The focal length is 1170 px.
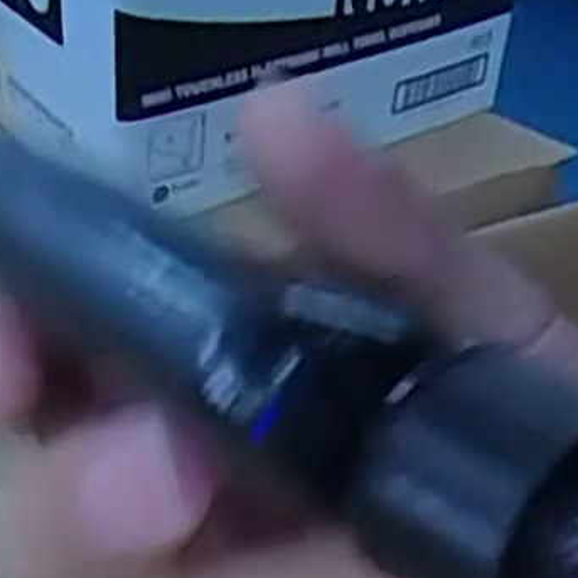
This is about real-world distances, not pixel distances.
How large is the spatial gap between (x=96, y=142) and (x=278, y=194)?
6.40 inches

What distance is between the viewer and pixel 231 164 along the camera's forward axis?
826mm

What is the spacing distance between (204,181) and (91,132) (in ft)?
0.315

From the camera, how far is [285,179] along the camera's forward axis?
0.869m

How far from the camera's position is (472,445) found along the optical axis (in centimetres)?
11.2

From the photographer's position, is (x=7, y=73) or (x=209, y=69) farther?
(x=7, y=73)

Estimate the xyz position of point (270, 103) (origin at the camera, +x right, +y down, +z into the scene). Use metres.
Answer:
(-0.012, -0.127, 0.818)

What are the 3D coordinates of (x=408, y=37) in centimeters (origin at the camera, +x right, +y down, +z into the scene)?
(8.9, -18.5, 87.7)

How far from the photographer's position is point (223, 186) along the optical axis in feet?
2.750

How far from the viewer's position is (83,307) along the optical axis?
0.854 meters

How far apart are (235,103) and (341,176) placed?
14.4 centimetres

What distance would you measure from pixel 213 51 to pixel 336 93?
13.2cm

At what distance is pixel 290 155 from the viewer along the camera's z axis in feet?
2.818

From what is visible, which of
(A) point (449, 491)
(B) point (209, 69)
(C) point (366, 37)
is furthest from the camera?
(C) point (366, 37)

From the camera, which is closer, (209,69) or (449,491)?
(449,491)

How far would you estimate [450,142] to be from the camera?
0.974m

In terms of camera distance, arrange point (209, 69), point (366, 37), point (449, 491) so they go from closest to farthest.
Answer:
point (449, 491) → point (209, 69) → point (366, 37)

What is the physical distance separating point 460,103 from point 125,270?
0.315m

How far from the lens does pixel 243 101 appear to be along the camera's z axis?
79.9 cm

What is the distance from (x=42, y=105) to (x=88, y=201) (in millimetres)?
80

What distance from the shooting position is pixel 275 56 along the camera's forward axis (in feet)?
2.608

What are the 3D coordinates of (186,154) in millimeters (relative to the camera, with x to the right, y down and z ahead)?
(-69, -90, 799)

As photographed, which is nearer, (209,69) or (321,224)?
(209,69)
